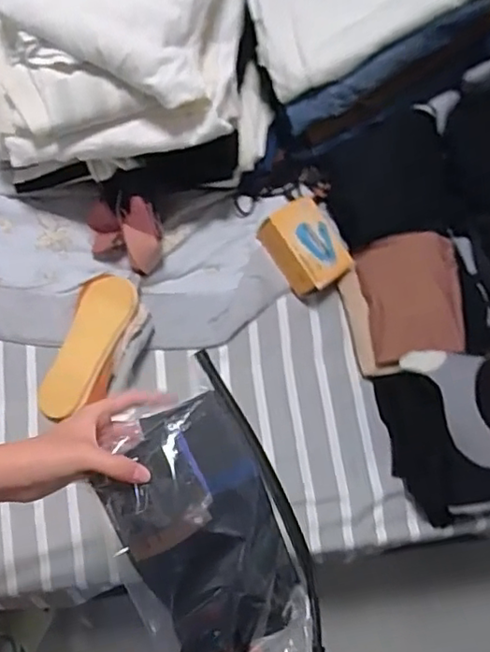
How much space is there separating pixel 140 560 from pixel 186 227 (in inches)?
22.29

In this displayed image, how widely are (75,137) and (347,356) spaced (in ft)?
1.480

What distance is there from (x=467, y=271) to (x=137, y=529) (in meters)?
0.632

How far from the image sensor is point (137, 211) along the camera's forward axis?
0.826m

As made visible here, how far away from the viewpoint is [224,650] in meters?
0.398

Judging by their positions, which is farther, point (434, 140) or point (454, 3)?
point (434, 140)

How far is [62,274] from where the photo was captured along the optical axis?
2.743 ft

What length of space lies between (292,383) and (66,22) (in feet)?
1.629

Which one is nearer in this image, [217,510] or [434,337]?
[217,510]

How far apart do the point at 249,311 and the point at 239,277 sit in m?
0.051

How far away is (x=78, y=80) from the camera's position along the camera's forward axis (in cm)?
71.0

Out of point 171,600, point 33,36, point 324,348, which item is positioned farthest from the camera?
point 324,348

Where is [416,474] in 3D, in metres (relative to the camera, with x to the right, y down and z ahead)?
(0.218, 0.202, 0.801)

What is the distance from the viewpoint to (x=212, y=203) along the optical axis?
92.1cm

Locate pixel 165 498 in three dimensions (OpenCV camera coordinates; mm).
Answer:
(-58, 126, 412)

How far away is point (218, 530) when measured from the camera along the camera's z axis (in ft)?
1.335

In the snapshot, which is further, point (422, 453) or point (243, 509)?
point (422, 453)

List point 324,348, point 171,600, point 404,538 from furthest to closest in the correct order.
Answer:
1. point 324,348
2. point 404,538
3. point 171,600

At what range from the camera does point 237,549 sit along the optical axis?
404mm

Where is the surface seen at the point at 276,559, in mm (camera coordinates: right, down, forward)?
(22, 173, 420)

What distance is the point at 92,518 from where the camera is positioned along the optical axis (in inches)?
28.65

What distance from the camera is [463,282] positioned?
2.833 ft

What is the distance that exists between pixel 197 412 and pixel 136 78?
43.0cm
